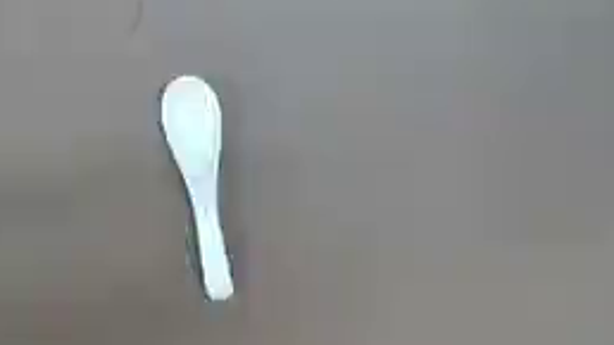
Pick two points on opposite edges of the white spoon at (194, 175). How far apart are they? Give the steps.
Real size ≈ 13.3 cm
Edges: (188, 76), (202, 280)
Size in the image = √((202 − 188)² + (280 − 76)²) = 204 px
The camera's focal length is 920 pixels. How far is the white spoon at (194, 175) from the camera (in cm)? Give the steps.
Distance from the camera = focal length × real size ÷ size in the image = 920 × 13.3 ÷ 204 = 60.0 cm
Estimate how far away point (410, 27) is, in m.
0.581
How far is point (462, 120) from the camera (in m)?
0.591
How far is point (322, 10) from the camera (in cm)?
57.8
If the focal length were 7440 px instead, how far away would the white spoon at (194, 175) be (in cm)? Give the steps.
Distance from the camera = focal length × real size ÷ size in the image = 7440 × 13.3 ÷ 204 = 485.1 cm
